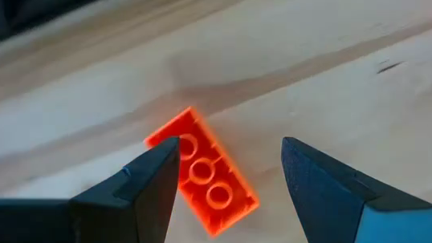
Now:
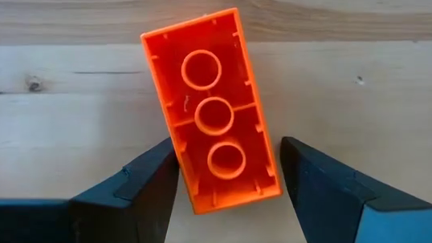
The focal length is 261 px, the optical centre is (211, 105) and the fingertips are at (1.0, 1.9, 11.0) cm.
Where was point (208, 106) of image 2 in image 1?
[196, 167]
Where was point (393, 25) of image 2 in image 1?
[294, 72]
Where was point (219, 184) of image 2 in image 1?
[221, 213]
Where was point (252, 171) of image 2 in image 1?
[241, 196]
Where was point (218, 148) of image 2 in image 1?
[211, 191]
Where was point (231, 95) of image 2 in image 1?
[209, 154]
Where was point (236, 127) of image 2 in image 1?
[217, 173]
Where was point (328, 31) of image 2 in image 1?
[255, 91]
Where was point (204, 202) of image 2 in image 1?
[215, 227]
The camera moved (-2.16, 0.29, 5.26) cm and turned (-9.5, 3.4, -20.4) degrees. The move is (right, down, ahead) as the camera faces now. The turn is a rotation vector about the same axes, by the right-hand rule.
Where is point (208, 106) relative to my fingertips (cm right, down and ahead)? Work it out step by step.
Same point in image 1: (196, 167)
Lens distortion: small
Without the rotation = (196, 167) rotated by (9.5, -3.4, 20.4) degrees = (168, 112)
Parallax in x = 168 - 208 = -40 px
Pixels from centre = 168 - 211 = -43 px
Depth = (focal length * move right - pixels from centre * move ahead) / parallax = (261 * (-2.16) - (-43) * 5.26) / (-40) = (-563.76 - (-226.18)) / (-40) = -337.58 / (-40) = 8.4 cm
Right of the camera = (x - centre x) * depth / focal length = (208 - 211) * 8.4 / 261 = -0.1 cm
Down from the camera = (y - centre y) * depth / focal length = (106 - 105) * 8.4 / 261 = 0.0 cm
Offset = (right, down, depth) - fingertips = (-0.1, 0.0, 8.4) - (1.0, 1.9, 11.0) = (-1.1, -1.9, -2.6) cm
Between the fingers? no
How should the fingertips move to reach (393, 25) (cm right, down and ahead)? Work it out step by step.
Same point in image 1: (294, 72)
Lens distortion: small
Without the rotation = (294, 72) rotated by (9.5, -3.4, 20.4) degrees = (293, 58)
Parallax in x = 293 - 393 = -100 px
Pixels from centre = 293 - 211 = 82 px
Depth = (focal length * move right - pixels from centre * move ahead) / parallax = (261 * (-2.16) - 82 * 5.26) / (-100) = (-563.76 - 431.32) / (-100) = -995.08 / (-100) = 10.0 cm
Right of the camera ≈ 7.1 cm
Down from the camera ≈ -3.1 cm
Offset = (right, down, depth) - fingertips = (7.1, -3.1, 10.0) - (1.0, 1.9, 11.0) = (6.1, -5.0, -1.0) cm
Between the fingers? no
